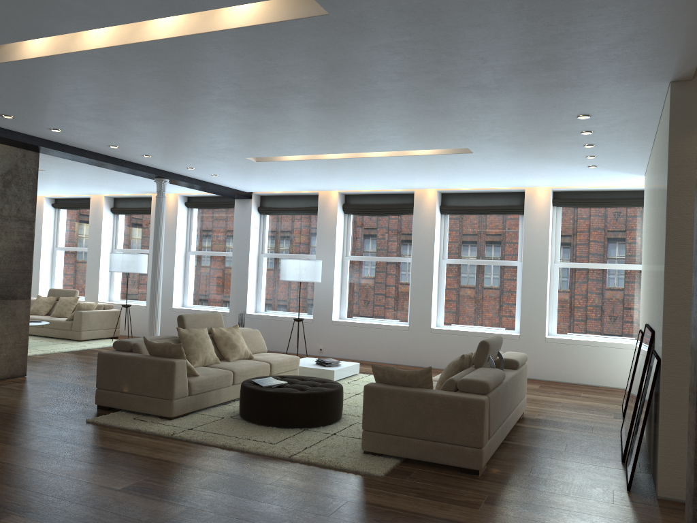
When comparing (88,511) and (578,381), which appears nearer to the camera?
(88,511)

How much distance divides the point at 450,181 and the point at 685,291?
17.0 ft

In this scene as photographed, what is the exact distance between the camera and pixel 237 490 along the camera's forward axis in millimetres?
4074

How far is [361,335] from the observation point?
1066 centimetres

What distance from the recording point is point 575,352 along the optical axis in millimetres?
9225

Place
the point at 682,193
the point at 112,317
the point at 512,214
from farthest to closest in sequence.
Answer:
the point at 112,317
the point at 512,214
the point at 682,193

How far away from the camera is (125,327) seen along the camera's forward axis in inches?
460

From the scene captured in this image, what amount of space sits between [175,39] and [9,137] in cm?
408

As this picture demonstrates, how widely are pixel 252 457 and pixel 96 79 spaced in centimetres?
332

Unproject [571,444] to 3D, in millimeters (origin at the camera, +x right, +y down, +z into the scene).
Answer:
(2094, 1717, 5671)

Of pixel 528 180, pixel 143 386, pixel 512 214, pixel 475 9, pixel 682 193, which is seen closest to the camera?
pixel 475 9

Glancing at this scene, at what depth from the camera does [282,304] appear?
11.7 meters

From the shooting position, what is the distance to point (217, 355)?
7283 mm

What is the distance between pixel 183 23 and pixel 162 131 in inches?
117

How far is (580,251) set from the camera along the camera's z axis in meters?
9.60

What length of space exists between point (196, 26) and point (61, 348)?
8166mm

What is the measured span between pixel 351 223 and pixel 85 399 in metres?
5.90

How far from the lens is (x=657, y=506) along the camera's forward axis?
413 cm

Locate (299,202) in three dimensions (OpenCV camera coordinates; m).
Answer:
(-0.93, -1.13, 11.59)

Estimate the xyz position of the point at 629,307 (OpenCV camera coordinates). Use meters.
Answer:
(4.31, 0.70, 9.26)

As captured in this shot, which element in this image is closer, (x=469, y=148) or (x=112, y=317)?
(x=469, y=148)

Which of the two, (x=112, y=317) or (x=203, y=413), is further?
(x=112, y=317)

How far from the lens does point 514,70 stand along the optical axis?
4.30m
